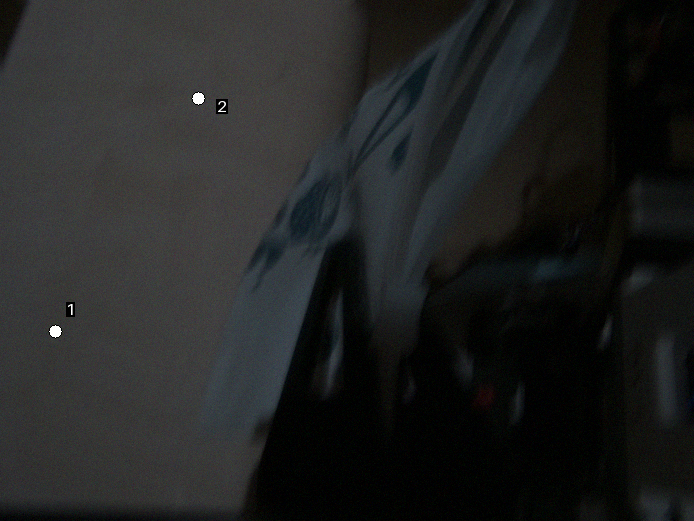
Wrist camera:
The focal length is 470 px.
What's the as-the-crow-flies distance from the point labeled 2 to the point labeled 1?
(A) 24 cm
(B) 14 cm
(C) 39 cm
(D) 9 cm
B

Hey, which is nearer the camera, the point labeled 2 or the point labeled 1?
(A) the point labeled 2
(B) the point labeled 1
B

